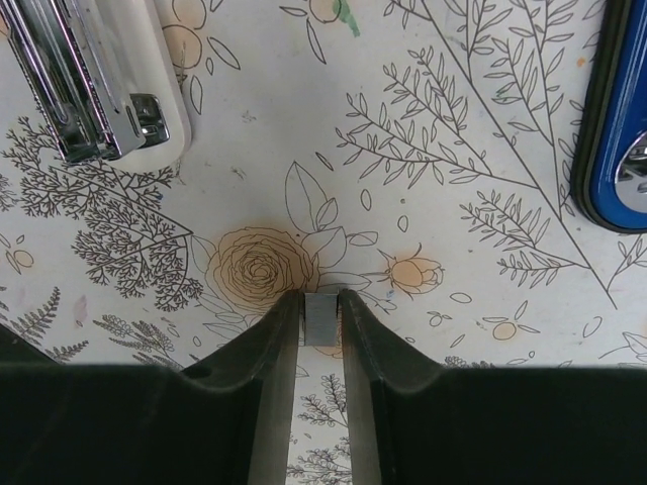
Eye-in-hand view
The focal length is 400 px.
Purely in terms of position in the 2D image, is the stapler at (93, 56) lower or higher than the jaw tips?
In the 2D image, the stapler at (93, 56) appears higher than the jaw tips.
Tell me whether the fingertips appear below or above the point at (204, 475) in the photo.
The fingertips appear above the point at (204, 475) in the photo.
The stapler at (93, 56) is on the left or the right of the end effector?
Looks like left.
